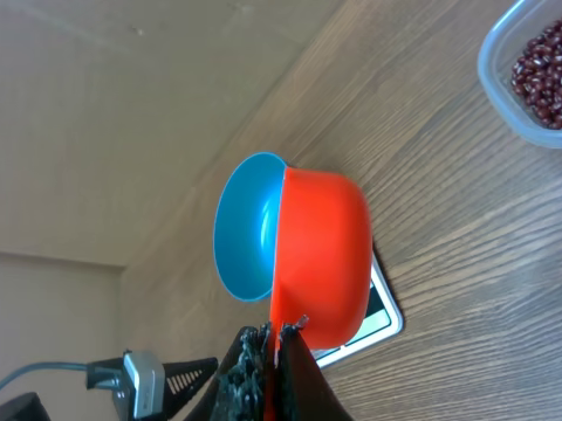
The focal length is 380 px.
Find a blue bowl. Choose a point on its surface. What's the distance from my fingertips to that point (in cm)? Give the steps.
Where the fingertips would meet: pixel (278, 348), depth: about 9.5 cm
Blue bowl: pixel (247, 215), depth: about 49.7 cm
Forward = object depth - fingertip depth = 49.7 - 9.5 = 40.2 cm
Right of the fingertips: about -4.1 cm
Down from the fingertips: about -2.5 cm
Distance = sqrt(forward^2 + right^2 + down^2) = sqrt(40.2^2 + (-4.1)^2 + (-2.5)^2) = 40.5 cm
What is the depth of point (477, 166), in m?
0.341
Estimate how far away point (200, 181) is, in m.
0.778
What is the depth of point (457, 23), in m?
0.381
